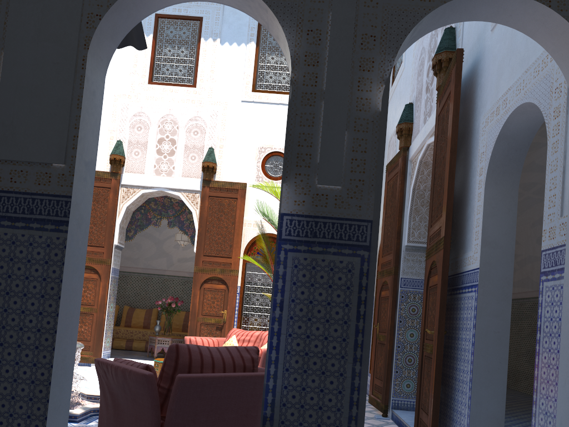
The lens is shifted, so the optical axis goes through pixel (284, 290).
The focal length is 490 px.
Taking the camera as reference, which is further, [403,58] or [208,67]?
[208,67]

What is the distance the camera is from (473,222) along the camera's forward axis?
2.74 m

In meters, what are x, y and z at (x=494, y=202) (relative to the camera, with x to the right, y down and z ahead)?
(1.12, -0.47, 2.60)

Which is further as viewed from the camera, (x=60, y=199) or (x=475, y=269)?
(x=475, y=269)

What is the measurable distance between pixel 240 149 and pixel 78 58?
15.8 feet

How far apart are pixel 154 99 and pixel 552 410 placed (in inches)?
242

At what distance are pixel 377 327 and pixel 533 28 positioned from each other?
11.5 feet

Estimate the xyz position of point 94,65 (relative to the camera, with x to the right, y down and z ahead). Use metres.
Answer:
(-0.62, -0.74, 1.60)

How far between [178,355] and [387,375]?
8.63 feet

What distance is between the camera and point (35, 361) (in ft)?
5.38

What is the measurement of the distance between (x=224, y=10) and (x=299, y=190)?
236 inches

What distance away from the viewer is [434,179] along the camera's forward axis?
3323mm

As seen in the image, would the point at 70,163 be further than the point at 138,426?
No

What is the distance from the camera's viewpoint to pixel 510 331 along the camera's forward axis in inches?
287

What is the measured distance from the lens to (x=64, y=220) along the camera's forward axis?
1.67 meters

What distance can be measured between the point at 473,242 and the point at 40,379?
2.22 metres

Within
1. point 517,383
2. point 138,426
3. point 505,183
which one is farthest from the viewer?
point 517,383

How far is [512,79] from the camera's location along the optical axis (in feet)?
7.78

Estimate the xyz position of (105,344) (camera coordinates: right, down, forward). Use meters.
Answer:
(-2.33, 0.70, 6.32)

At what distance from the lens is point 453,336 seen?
291 centimetres

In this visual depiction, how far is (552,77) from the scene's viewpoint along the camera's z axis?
1966 millimetres

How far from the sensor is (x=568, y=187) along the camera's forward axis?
5.87 ft

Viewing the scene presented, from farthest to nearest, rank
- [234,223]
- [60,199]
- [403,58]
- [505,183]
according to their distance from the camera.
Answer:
1. [234,223]
2. [403,58]
3. [505,183]
4. [60,199]
